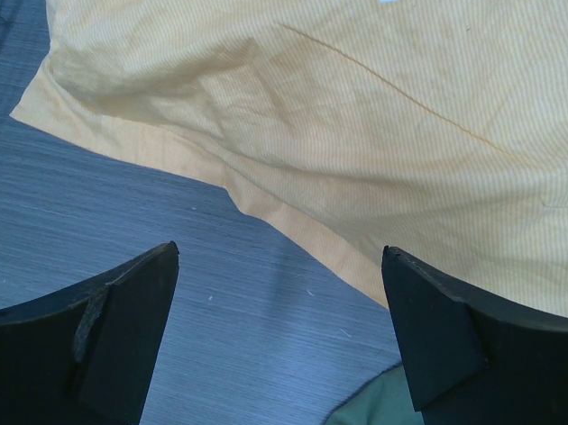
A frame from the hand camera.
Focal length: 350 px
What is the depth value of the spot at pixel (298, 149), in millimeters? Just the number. 242
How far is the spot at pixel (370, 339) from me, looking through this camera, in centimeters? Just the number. 32
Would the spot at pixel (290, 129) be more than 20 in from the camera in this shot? No
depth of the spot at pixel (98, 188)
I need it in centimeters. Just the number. 37
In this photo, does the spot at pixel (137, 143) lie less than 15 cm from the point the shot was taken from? No
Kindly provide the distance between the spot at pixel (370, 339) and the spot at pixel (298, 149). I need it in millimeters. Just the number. 188
